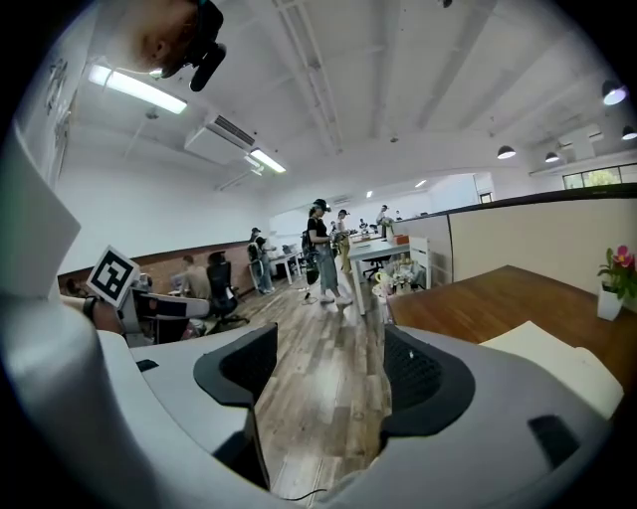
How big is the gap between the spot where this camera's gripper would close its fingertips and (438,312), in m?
0.427

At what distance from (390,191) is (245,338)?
504.6 centimetres

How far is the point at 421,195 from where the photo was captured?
423.0 cm

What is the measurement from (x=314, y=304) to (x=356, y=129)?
408.0 centimetres

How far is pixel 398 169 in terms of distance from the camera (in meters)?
3.670

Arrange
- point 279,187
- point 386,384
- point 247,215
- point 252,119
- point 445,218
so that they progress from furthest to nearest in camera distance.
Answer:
point 279,187, point 247,215, point 252,119, point 445,218, point 386,384

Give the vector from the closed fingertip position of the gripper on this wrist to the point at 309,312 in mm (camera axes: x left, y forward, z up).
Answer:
(238, 2010, -843)

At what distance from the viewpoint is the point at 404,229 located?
1.954 meters

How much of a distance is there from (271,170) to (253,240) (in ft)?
6.665

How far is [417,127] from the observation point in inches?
118.06

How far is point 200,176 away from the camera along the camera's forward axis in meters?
2.453

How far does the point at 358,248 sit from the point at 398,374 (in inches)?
81.01

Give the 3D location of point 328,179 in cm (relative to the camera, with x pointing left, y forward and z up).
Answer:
(-9.2, 403.2, 206.2)

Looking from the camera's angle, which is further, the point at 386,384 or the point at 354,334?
the point at 354,334

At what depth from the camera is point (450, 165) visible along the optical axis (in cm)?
327.2

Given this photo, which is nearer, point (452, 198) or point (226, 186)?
point (226, 186)

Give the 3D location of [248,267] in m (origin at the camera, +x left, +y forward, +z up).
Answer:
(1.981, 3.597, -0.411)

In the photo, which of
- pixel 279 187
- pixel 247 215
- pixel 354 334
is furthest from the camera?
pixel 279 187

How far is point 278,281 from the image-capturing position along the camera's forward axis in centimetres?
428.9

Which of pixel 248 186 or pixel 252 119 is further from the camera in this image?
pixel 248 186

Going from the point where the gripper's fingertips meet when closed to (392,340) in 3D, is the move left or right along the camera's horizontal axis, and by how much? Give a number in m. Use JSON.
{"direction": "right", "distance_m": 0.045}

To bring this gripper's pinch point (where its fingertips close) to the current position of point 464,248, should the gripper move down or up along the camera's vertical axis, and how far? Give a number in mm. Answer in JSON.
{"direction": "up", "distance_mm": 78}

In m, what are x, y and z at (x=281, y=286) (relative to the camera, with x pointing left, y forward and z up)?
(1.152, 3.755, -0.906)

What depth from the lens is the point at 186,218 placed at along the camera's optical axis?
7.200 ft

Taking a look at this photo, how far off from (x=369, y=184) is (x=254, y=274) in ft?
12.748

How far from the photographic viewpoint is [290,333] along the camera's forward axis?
1661mm

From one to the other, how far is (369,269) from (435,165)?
365.2cm
